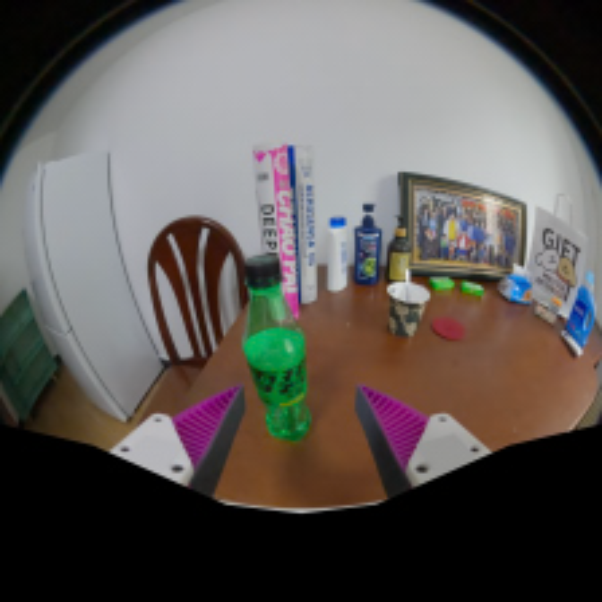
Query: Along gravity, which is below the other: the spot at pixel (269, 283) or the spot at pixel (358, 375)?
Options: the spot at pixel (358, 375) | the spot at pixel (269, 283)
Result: the spot at pixel (358, 375)
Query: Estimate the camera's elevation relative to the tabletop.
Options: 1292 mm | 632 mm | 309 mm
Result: 309 mm
